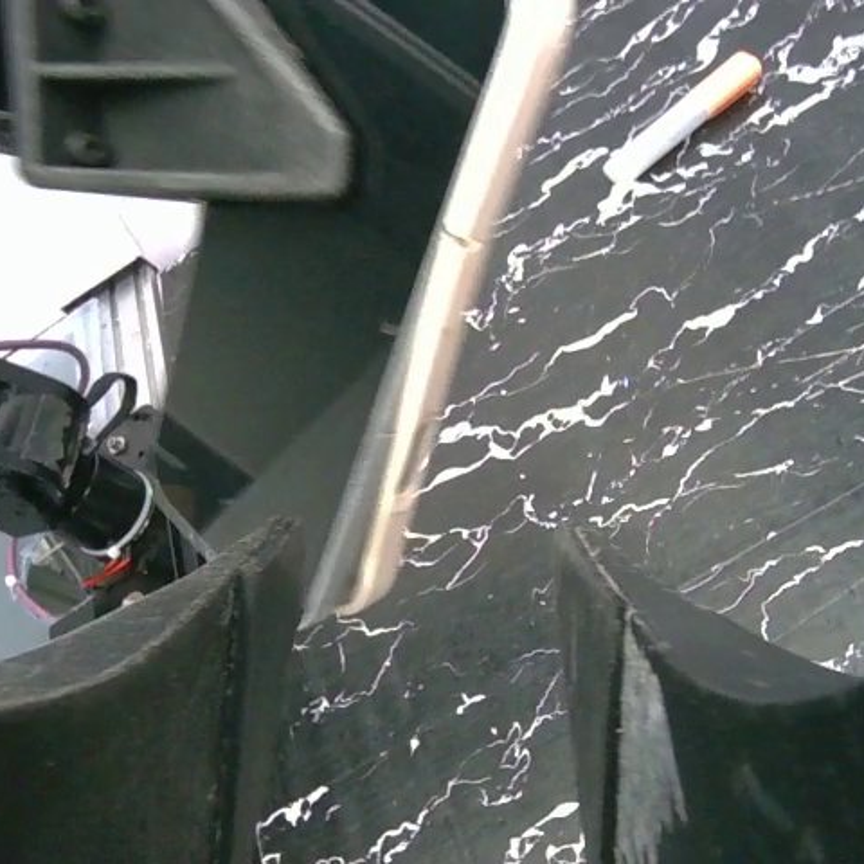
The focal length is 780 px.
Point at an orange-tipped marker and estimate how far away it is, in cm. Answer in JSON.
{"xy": [683, 112], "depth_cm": 50.5}
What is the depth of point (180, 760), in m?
0.084
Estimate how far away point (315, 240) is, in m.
0.155
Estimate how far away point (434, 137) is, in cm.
13.6
